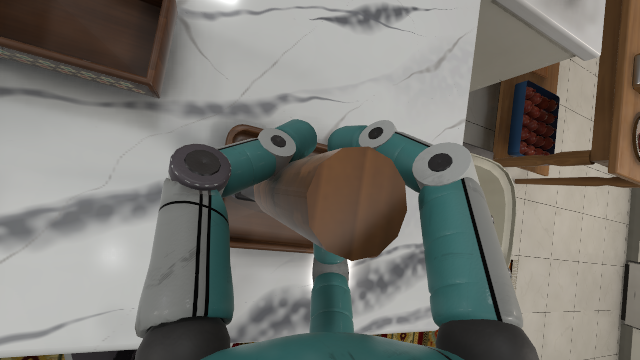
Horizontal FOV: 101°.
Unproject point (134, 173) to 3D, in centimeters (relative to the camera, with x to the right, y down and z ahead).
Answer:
(-21.4, -0.7, 30.7)

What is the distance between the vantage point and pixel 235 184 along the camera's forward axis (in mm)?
77

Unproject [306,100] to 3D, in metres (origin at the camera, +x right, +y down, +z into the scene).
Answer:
(-0.020, -0.117, 0.390)

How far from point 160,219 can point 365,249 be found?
0.154ft

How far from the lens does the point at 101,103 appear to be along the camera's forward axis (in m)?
0.295

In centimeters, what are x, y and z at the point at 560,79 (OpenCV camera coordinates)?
(204.3, -85.4, 226.1)

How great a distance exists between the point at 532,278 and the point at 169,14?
2.753 metres

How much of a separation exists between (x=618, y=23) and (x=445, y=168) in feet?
5.868

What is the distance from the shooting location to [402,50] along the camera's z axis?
0.461 metres

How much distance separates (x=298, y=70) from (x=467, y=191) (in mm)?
367

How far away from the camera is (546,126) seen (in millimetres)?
1655

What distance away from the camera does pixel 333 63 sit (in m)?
0.408

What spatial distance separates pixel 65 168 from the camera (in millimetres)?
282

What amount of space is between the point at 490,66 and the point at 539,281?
2.106 m

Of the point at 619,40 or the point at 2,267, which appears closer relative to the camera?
the point at 2,267

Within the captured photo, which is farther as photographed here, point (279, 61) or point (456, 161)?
point (279, 61)

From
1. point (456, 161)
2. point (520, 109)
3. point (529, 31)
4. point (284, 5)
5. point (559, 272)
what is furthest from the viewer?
point (559, 272)

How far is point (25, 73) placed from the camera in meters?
0.270

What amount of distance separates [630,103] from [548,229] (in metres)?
1.472

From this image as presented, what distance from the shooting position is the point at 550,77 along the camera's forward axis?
1.820 metres

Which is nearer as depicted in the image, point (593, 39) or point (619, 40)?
point (593, 39)

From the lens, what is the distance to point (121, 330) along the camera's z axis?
301 millimetres

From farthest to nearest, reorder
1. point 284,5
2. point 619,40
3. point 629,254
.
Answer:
point 629,254, point 619,40, point 284,5
